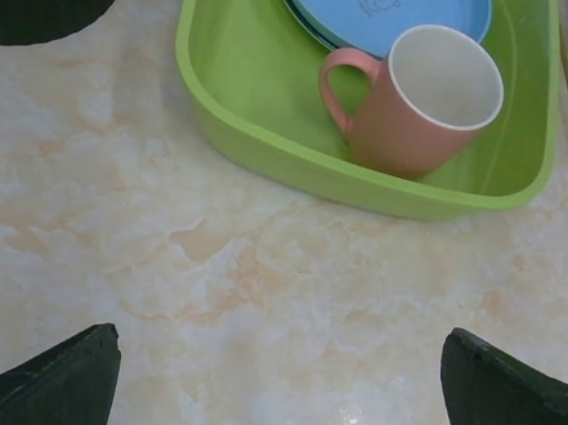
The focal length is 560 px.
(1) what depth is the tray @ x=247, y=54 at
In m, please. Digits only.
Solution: 0.452
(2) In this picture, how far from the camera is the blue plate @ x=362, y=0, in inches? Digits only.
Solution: 19.1
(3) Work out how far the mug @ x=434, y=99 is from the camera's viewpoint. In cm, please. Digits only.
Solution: 40.5
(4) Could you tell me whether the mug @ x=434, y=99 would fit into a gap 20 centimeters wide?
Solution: yes
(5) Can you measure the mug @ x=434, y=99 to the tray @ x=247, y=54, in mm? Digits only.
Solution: 155
